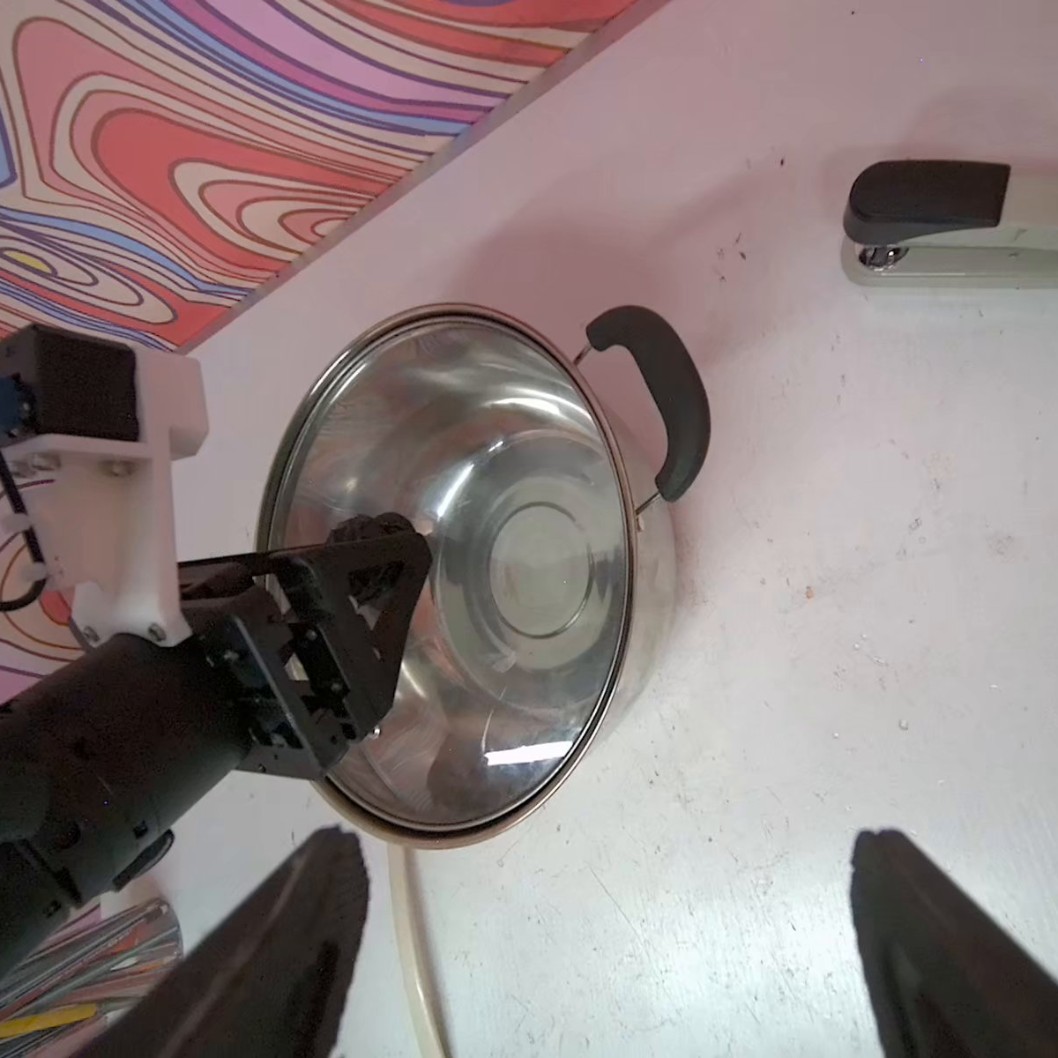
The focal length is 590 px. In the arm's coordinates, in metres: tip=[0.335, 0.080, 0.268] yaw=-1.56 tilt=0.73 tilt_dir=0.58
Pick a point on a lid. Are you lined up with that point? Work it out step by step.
Lid: pixel (444, 428)
Where the gripper would land if lowered vertically: (826, 686)
Error right in the image: about -0.235 m
Error up in the image: about 0.153 m
Image right, in the arm's axes = (cos(yaw), sin(yaw)) = (cos(-1.56), sin(-1.56)) = (0.011, -1.000)
Image up, in the arm's axes = (-sin(yaw), cos(yaw)) = (1.000, 0.011)
Move = error right * image right + error up * image up = -0.235 * (0.011, -1.000) + 0.153 * (1.000, 0.011) = (0.150, 0.237) m
New position = tip + move = (0.335, 0.080) + (0.150, 0.237) = (0.485, 0.317) m
Distance to move = sqrt(0.150^2 + 0.237^2) = 0.280 m
Lined up (within 0.02 m)? 0.280 >= 0.02, so no
